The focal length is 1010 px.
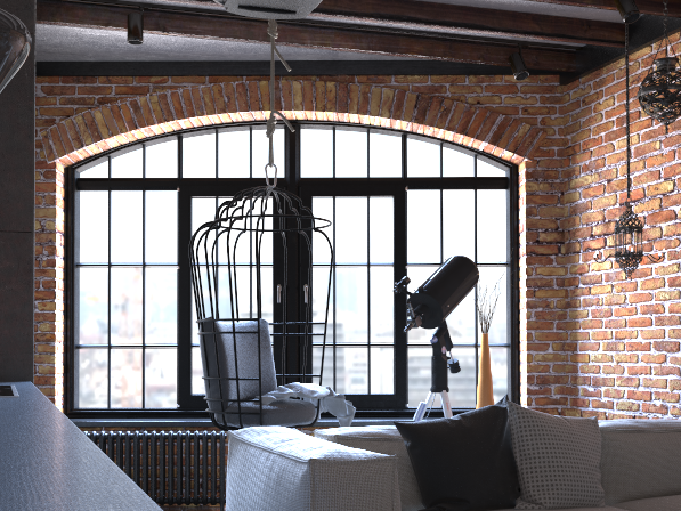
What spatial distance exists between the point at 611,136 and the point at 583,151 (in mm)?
307

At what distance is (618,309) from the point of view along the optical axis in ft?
18.7

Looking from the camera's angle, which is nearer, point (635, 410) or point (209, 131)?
point (635, 410)

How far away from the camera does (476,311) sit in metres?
6.49

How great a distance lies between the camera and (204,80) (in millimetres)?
6327

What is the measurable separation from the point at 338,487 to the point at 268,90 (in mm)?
3967

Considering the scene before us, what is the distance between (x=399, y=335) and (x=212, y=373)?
6.68 ft

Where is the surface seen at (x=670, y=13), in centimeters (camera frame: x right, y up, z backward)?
(163, 119, -514)

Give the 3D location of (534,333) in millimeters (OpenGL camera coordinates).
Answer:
(1190, -482, -6221)

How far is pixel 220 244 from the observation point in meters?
44.1

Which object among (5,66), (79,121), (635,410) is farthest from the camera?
(79,121)

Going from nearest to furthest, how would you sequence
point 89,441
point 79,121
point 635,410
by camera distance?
1. point 89,441
2. point 635,410
3. point 79,121

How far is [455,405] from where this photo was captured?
142ft

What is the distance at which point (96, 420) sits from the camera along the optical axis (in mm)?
6140

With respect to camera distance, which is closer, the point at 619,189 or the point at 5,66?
the point at 5,66

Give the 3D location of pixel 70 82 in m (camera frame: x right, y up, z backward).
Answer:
(-1.67, 1.07, -6.31)

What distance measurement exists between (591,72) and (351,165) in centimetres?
3874

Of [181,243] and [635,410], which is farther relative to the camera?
[181,243]

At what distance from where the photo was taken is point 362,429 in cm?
364

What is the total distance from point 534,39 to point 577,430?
2985mm

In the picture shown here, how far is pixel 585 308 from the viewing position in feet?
19.8

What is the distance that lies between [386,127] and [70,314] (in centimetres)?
234

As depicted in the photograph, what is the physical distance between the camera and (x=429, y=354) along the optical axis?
1720 inches
